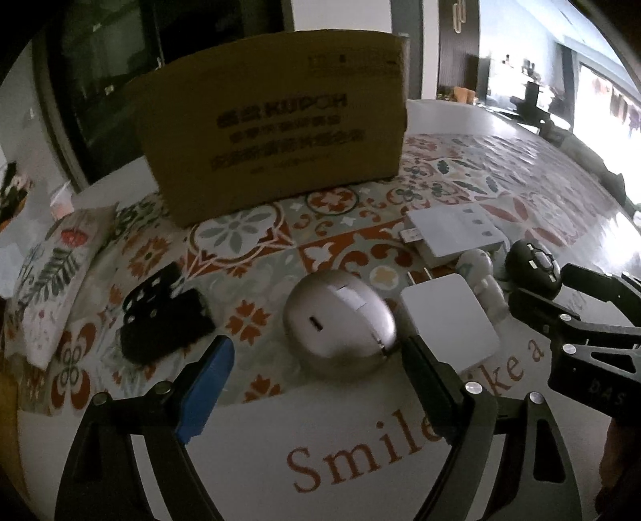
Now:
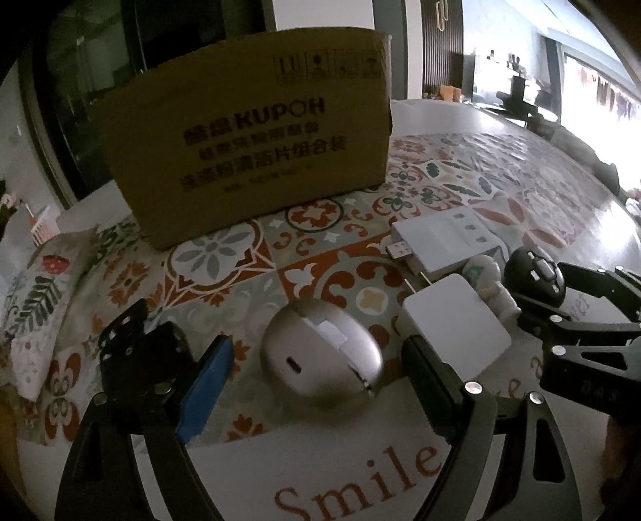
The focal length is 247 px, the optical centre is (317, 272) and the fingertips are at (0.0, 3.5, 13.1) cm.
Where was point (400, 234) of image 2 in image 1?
[412, 221]
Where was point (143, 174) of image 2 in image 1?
[174, 152]
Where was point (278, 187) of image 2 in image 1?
[298, 173]
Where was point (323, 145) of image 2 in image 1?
[343, 137]
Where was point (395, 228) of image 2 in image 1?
[408, 216]
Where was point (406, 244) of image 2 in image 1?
[416, 230]
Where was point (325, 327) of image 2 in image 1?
[345, 292]
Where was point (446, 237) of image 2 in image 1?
[454, 228]
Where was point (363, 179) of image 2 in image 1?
[378, 171]
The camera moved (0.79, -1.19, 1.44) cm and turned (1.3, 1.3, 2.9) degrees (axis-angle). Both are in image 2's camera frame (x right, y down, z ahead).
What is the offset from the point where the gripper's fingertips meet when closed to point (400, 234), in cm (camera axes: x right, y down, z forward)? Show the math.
Match in image 1: (412, 221)
Lens distortion: too large to triangulate
Depth by eye: about 15.6 cm
Right of the camera: about 5.4 cm
Down from the camera: about -2.5 cm
Offset = (right, down, depth) - fingertips = (5.4, -2.5, 15.6) - (0.0, 3.5, 13.1) = (5.4, -6.0, 2.5) cm
Is that point where the fingertips would close? no
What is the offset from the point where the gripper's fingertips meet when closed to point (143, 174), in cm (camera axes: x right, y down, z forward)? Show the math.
Match in image 1: (174, 152)
Lens distortion: too large to triangulate
Depth by eye: about 13.6 cm
Right of the camera: about -12.7 cm
Down from the camera: about -7.1 cm
Offset = (right, down, depth) - fingertips = (-12.7, -7.1, 13.6) - (0.0, 3.5, 13.1) = (-12.7, -10.6, 0.5) cm
Is that point where the fingertips would close? no
